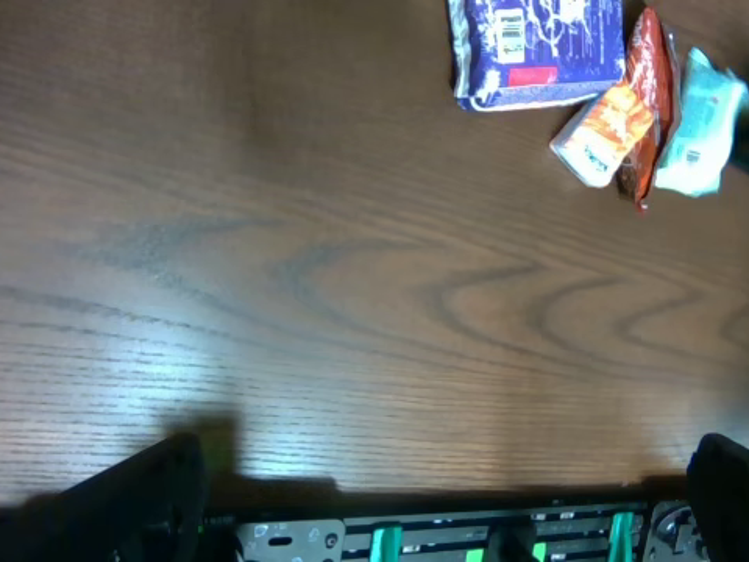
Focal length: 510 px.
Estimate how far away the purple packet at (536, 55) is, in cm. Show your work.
True span ≈ 12.5 cm
Edge pixels: (456, 55), (624, 55)
Span in pixels = 624 - 456 = 168 px
Distance from the camera = focal length * true span / span in pixels = 510 * 12.5 / 168 = 37.9 cm
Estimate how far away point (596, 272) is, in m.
0.462
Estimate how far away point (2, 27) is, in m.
0.274
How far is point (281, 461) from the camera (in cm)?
36.6
